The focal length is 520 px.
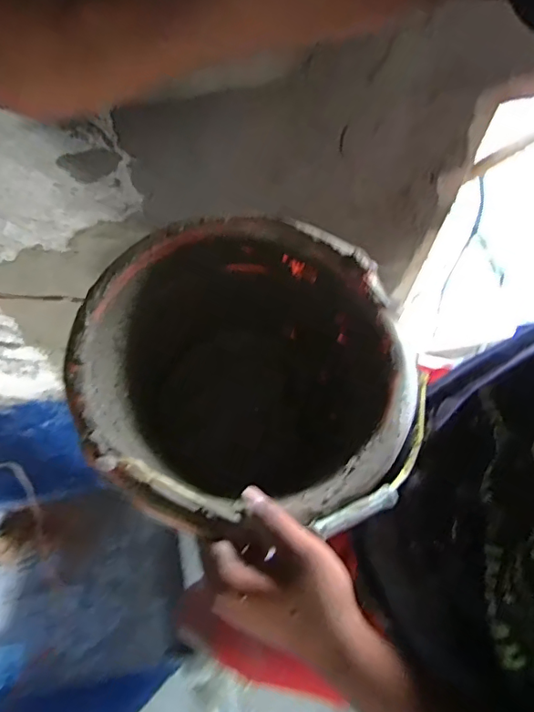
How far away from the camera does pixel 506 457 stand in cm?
35.5

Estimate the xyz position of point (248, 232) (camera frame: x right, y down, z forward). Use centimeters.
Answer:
(-1.8, -11.5, 49.7)

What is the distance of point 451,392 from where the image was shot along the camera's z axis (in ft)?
1.484

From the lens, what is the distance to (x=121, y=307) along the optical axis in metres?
0.494

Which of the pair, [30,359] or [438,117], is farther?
[30,359]

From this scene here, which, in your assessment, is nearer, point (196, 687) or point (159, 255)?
point (159, 255)

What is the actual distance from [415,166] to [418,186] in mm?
41

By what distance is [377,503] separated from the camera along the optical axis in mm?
400

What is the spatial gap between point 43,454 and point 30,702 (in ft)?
2.235

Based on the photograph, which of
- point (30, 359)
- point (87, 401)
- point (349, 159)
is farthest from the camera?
point (30, 359)

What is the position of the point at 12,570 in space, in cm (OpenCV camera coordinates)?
(-111.2, 93.7, 218.8)

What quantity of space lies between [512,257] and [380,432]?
825 millimetres

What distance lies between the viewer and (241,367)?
63.0 cm

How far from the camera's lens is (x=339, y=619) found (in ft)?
1.147

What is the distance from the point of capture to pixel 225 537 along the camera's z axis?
0.379 m

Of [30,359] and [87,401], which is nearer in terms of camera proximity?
[87,401]

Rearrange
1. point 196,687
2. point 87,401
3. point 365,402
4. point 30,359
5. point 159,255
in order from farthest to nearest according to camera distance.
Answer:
1. point 196,687
2. point 30,359
3. point 365,402
4. point 159,255
5. point 87,401

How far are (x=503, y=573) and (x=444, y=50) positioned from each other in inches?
19.27

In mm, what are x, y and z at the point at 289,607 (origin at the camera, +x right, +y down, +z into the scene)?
(15, 169, 341)

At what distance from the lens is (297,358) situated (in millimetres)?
614

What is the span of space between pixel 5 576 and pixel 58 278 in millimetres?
1906

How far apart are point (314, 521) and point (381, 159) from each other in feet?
1.606

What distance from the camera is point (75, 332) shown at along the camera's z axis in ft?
1.472
